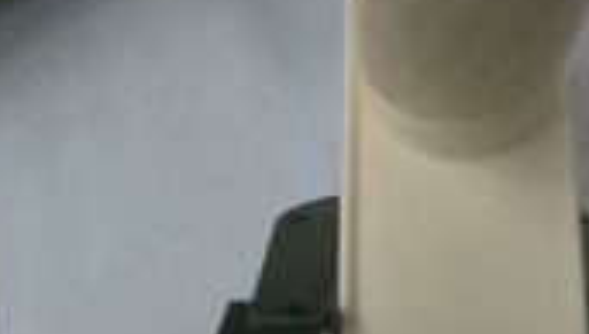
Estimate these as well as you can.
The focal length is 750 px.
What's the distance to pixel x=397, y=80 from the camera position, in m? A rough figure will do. 0.08 meters
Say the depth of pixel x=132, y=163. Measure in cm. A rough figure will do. 24 centimeters
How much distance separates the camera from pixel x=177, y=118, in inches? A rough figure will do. 10 inches
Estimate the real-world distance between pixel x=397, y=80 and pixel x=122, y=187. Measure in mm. 172 millimeters
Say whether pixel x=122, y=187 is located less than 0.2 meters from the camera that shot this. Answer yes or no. No
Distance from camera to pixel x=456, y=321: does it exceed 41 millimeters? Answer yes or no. Yes
